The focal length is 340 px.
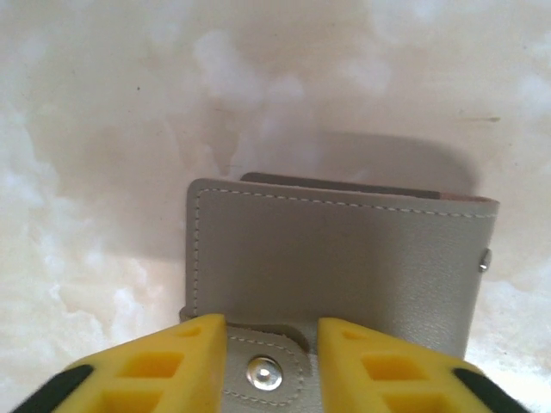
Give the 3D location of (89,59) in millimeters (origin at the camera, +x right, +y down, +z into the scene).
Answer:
(-55, -46, 103)

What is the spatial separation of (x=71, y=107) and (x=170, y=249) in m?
0.055

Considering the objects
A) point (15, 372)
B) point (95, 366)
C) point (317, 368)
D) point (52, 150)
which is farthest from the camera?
point (15, 372)

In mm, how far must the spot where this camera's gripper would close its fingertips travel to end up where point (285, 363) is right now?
9

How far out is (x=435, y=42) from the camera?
89 millimetres

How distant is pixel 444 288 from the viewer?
0.265 feet

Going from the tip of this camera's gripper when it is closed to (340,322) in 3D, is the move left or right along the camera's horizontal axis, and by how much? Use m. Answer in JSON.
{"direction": "right", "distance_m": 0.017}

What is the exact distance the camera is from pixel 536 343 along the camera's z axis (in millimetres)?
101

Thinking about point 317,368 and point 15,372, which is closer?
point 317,368

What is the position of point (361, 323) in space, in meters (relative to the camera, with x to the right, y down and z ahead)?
(0.023, 0.029, 0.086)

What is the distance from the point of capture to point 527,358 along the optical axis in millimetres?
103

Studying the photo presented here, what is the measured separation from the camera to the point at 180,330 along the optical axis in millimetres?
80

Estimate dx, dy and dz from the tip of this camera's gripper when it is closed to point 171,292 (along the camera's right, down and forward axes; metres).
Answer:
(-0.034, -0.006, 0.022)

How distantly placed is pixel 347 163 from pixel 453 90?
3.4cm

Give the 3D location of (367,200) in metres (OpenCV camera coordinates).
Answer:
(0.023, -0.002, 0.079)

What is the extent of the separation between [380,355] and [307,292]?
0.023 m

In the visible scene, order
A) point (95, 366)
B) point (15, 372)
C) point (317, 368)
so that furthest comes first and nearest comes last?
point (15, 372)
point (317, 368)
point (95, 366)

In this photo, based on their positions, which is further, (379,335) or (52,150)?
(52,150)

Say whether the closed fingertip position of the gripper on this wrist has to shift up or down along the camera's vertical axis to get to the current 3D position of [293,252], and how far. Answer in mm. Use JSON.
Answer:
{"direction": "up", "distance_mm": 23}

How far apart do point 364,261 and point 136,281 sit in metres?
0.078

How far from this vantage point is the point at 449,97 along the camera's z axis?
9.1 cm

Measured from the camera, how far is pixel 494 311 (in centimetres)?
10.1

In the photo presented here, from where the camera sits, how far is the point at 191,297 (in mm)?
94

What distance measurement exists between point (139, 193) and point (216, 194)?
0.123 feet

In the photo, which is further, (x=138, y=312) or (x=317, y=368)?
(x=138, y=312)

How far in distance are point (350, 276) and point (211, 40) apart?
7.6 centimetres

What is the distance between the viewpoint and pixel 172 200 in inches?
4.27
